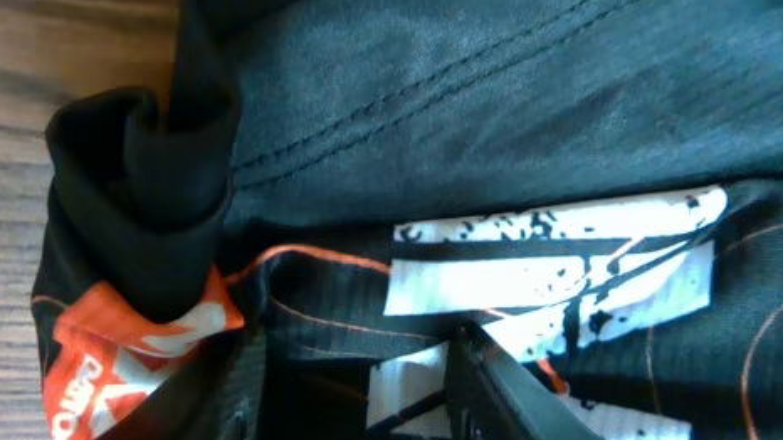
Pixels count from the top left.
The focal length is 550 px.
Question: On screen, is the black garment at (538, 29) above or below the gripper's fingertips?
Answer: above

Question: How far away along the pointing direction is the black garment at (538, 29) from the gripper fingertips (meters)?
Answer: 0.008

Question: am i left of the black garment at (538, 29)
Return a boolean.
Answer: true

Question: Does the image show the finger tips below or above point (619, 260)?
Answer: below

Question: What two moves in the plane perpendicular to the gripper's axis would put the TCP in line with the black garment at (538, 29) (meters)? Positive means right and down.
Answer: [0.027, -0.053]

